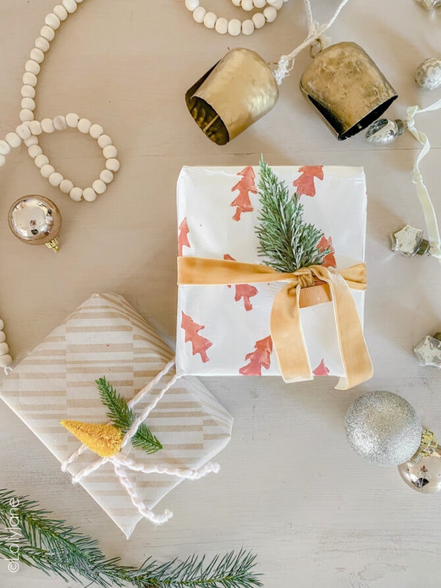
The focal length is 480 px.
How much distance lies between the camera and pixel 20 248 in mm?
810

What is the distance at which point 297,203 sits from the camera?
63 centimetres

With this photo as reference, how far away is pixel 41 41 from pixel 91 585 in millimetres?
909

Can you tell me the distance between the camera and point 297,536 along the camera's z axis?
80 centimetres

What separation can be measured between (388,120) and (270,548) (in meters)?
0.73

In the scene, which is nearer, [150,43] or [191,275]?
[191,275]

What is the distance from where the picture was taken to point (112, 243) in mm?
806

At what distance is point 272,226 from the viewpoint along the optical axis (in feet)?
1.83

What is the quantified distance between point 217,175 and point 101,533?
2.01ft

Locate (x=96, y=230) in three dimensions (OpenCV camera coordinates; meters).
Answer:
(-0.21, -0.11, 0.81)

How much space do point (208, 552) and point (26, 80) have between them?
2.76 feet

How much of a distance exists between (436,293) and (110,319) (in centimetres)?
53

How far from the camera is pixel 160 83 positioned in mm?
811

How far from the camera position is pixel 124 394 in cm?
71

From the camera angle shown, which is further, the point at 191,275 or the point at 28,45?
the point at 28,45

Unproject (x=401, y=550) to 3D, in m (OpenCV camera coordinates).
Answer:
(0.30, 0.42, 0.79)

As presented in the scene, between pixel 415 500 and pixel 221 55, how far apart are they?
811 millimetres

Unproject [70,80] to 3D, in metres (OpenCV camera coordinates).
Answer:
(-0.25, -0.36, 0.81)

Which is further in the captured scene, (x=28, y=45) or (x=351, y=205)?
(x=28, y=45)

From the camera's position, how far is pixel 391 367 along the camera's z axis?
0.80 metres

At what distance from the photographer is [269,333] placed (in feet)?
2.19
